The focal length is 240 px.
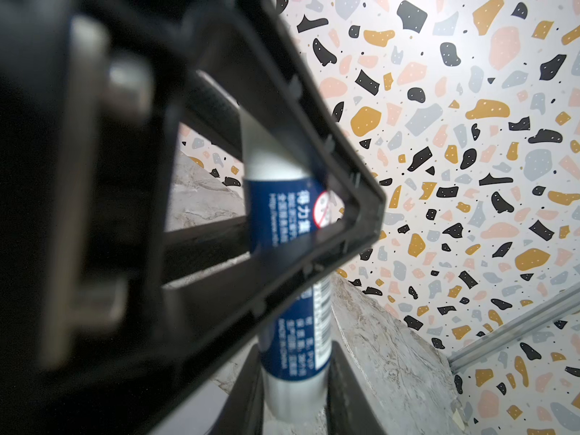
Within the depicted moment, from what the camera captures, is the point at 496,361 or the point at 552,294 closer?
the point at 552,294

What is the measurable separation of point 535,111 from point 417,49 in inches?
10.01

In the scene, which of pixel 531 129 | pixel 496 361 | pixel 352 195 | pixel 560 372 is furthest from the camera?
pixel 496 361

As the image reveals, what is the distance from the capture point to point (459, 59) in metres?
0.459

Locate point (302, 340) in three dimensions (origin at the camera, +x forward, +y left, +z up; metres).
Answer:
(0.068, -0.004, -0.032)

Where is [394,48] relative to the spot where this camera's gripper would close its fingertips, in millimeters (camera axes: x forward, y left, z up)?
(384, -208, 366)

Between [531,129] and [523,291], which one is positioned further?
[523,291]

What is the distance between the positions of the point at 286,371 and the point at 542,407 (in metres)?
0.782

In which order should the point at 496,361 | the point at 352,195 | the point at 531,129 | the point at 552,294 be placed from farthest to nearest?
1. the point at 496,361
2. the point at 552,294
3. the point at 531,129
4. the point at 352,195

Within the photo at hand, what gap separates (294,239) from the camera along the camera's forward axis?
0.061 m

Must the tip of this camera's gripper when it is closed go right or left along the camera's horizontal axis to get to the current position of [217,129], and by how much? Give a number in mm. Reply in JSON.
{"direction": "left", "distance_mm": 22}

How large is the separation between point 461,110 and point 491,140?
88 mm

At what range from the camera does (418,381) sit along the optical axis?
55.5 cm

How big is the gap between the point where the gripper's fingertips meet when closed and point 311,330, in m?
0.034

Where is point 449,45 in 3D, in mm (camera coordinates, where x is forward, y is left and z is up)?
(456, -305, 307)

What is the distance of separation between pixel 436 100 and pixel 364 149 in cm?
16.5

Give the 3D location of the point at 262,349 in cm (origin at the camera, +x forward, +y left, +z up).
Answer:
(7.2, 0.8, -3.6)

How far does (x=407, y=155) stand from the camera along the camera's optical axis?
0.547 m

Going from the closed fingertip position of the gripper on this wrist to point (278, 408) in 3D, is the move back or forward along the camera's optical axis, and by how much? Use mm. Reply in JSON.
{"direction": "back", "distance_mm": 31}

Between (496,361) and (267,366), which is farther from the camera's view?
(496,361)

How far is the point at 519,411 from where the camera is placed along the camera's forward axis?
54.1cm

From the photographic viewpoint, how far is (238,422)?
57 mm

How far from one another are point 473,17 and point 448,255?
47.0cm

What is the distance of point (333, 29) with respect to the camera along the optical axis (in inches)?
19.36

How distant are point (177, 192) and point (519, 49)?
0.712 metres

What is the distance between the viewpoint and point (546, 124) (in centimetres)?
46.2

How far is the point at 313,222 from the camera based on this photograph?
6.3 centimetres
